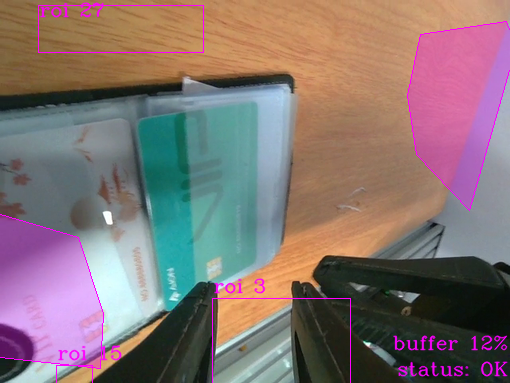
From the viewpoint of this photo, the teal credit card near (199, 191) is thirteen centimetres away.
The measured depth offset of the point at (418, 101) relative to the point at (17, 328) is twenty centimetres.
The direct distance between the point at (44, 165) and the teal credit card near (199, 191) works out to five centimetres.
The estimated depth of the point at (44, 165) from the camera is nine centimetres.
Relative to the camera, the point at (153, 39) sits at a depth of eleven centimetres.
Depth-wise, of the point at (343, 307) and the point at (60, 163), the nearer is the point at (60, 163).
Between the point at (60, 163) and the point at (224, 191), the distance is six centimetres.
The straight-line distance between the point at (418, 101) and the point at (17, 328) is thirty-four centimetres.
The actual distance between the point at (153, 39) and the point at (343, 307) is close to twelve centimetres.
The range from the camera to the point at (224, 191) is fourteen centimetres.
